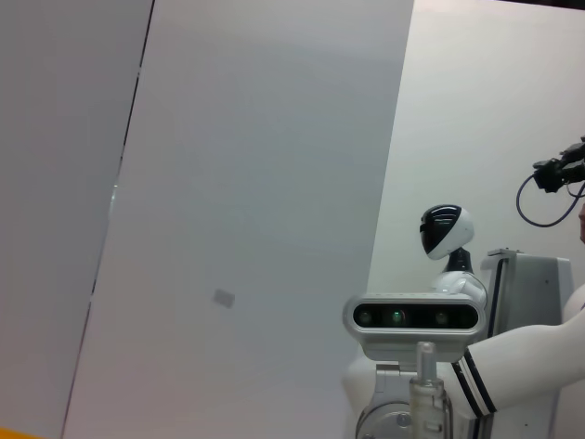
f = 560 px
the surface at (376, 173) observed depth	32.6 inches
the surface at (261, 361) depth (from camera)	32.2 inches
camera range to the surface at (34, 377)	28.9 inches
the surface at (188, 203) range from camera	33.3 inches
the surface at (437, 68) camera distance	119.2 inches
3D distance between the surface at (188, 203) and the surface at (434, 157)	90.5 inches
